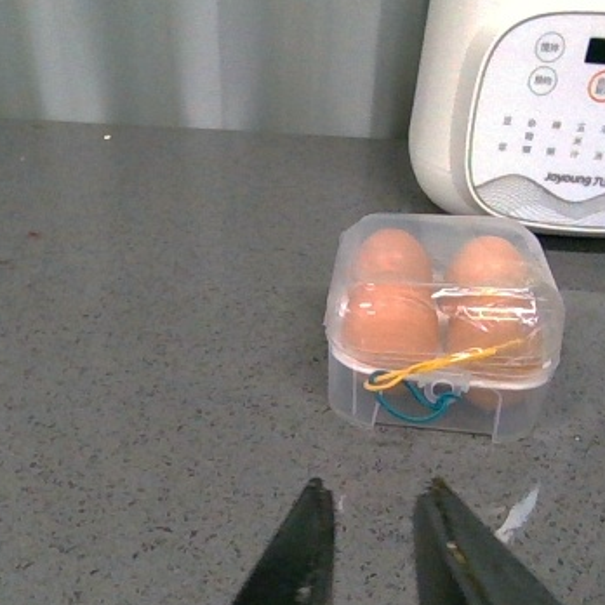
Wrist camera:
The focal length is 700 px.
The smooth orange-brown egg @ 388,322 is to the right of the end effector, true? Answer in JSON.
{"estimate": true}

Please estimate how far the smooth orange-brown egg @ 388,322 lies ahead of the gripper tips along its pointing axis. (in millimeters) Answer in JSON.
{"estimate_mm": 178}

